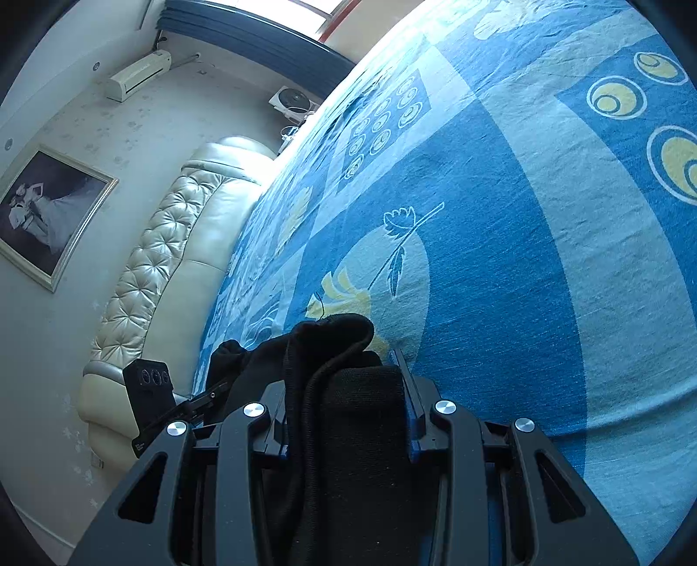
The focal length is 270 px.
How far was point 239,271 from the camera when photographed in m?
0.833

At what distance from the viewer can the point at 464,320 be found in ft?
0.305

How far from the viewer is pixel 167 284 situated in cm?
102.6

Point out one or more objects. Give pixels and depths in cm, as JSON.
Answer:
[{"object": "bed sheet", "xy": [501, 218], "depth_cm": 9.2}, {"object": "padded cream headboard", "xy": [148, 279], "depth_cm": 99.3}, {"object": "pants", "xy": [336, 344], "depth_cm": 11.4}]

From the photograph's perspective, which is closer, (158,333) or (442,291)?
(442,291)

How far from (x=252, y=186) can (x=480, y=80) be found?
1.502 m

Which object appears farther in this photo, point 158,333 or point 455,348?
point 158,333

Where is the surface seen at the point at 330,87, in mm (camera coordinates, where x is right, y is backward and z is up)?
(-215, -2133, 2084)

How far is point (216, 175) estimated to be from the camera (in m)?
1.329

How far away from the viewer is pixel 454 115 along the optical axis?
0.475 feet

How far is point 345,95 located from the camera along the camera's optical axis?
0.630 m

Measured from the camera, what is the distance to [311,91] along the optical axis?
217.8 cm

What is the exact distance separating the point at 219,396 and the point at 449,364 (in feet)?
0.831

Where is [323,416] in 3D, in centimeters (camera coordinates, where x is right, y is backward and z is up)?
(-1.0, -8.7, -4.4)

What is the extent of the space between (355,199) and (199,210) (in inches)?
53.19

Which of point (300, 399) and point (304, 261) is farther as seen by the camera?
point (304, 261)

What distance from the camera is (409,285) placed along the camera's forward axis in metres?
0.126

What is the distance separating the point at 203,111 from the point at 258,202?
1.466 m
